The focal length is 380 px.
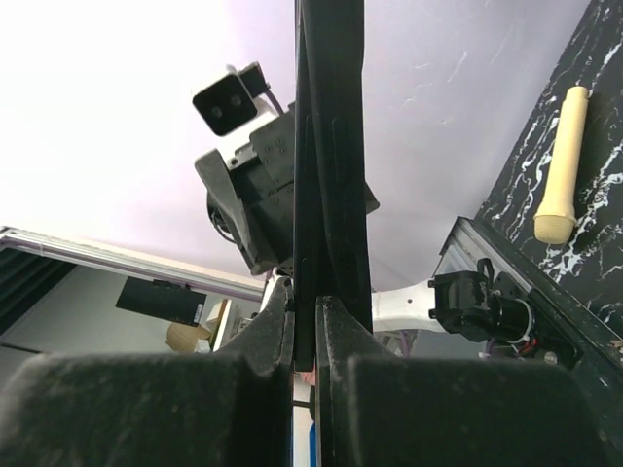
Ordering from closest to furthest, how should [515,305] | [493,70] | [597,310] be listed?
[597,310]
[515,305]
[493,70]

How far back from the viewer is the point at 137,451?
0.096 ft

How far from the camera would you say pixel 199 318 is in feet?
3.268

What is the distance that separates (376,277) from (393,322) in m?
0.315

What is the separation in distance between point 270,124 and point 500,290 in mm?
505

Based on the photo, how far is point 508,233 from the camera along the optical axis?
650 millimetres

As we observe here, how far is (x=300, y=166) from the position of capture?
11.0 cm

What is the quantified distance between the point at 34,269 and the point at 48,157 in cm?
316.6

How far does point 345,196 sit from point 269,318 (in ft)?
0.134

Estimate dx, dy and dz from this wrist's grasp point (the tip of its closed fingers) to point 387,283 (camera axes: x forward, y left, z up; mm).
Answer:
(731, -176, -87)

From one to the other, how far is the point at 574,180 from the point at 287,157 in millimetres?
445

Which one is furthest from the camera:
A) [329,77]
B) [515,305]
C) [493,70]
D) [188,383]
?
[493,70]

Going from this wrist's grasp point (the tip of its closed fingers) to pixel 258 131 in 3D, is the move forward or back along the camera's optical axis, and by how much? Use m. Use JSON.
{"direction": "forward", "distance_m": 0.143}

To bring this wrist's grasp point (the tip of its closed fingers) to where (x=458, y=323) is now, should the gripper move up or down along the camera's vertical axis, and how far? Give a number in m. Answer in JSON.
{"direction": "down", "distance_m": 0.095}

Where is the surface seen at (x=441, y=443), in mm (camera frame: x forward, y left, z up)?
(30, -10, -16)

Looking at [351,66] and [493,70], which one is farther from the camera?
[493,70]

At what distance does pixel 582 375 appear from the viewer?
0.452m

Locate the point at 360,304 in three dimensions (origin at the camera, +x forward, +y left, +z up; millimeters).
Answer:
(122, -15, -21)

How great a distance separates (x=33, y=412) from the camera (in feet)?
0.102

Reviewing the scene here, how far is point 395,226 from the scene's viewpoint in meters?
0.821

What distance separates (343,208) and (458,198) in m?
0.749

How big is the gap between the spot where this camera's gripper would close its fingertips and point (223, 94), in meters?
0.210

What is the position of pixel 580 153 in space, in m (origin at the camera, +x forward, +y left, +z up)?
(0.539, -0.384, 0.120)

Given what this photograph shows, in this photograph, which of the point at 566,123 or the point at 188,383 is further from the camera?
the point at 566,123

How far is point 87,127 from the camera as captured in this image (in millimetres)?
720

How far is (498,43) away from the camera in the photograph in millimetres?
670

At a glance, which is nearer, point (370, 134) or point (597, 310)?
point (597, 310)
